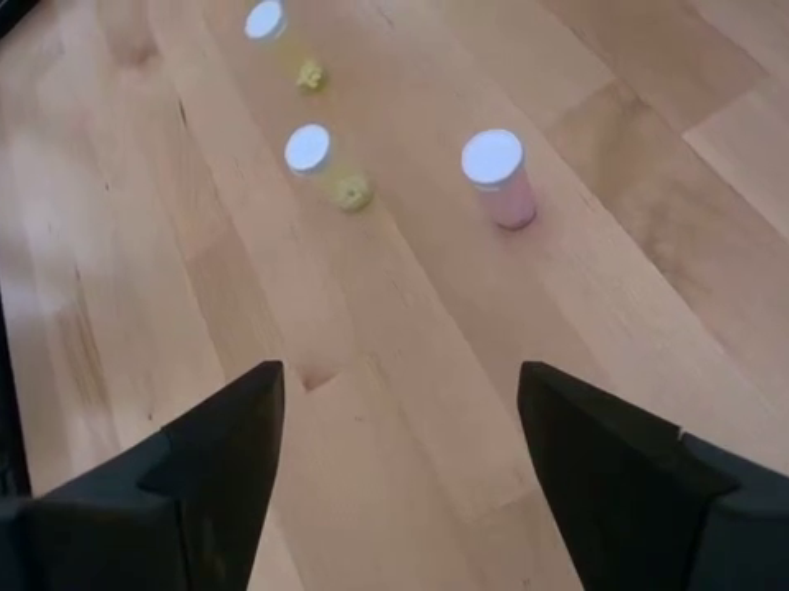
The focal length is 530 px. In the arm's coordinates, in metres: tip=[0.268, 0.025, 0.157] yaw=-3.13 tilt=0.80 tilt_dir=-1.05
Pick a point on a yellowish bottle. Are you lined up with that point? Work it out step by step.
Yellowish bottle: pixel (318, 164)
Going straight down, the gripper lands at: (534, 431)
Error right in the image: about -0.082 m
Error up in the image: about 0.131 m
Image right, in the arm's axes = (cos(yaw), sin(yaw)) = (cos(-3.13), sin(-3.13)) = (-1.000, -0.012)
Image up, in the arm's axes = (-sin(yaw), cos(yaw)) = (0.012, -1.000)
Move = error right * image right + error up * image up = -0.082 * (-1.000, -0.012) + 0.131 * (0.012, -1.000) = (0.084, -0.130) m
Target = tip + move = (0.268, 0.025) + (0.084, -0.130) = (0.352, -0.105) m
Length of the move = sqrt(0.084^2 + (-0.130)^2) = 0.155 m
Lined up (within 0.02 m)? 0.155 >= 0.02, so no
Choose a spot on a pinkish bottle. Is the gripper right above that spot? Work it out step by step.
Pinkish bottle: pixel (493, 153)
Going straight down, the gripper lands at: (534, 431)
Error right in the image: about 0.004 m
Error up in the image: about 0.114 m
Image right, in the arm's axes = (cos(yaw), sin(yaw)) = (cos(-3.13), sin(-3.13)) = (-1.000, -0.012)
Image up, in the arm's axes = (-sin(yaw), cos(yaw)) = (0.012, -1.000)
Move = error right * image right + error up * image up = 0.004 * (-1.000, -0.012) + 0.114 * (0.012, -1.000) = (-0.003, -0.114) m
Target = tip + move = (0.268, 0.025) + (-0.003, -0.114) = (0.265, -0.089) m
Length of the move = sqrt((-0.003)^2 + (-0.114)^2) = 0.114 m
Lined up (within 0.02 m)? 0.114 >= 0.02, so no
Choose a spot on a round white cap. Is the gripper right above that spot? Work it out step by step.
Round white cap: pixel (263, 25)
Going straight down, the gripper lands at: (534, 431)
Error right in the image: about -0.119 m
Error up in the image: about 0.234 m
Image right, in the arm's axes = (cos(yaw), sin(yaw)) = (cos(-3.13), sin(-3.13)) = (-1.000, -0.012)
Image up, in the arm's axes = (-sin(yaw), cos(yaw)) = (0.012, -1.000)
Move = error right * image right + error up * image up = -0.119 * (-1.000, -0.012) + 0.234 * (0.012, -1.000) = (0.122, -0.233) m
Target = tip + move = (0.268, 0.025) + (0.122, -0.233) = (0.390, -0.208) m
Length of the move = sqrt(0.122^2 + (-0.233)^2) = 0.263 m
Lined up (within 0.02 m)? 0.263 >= 0.02, so no
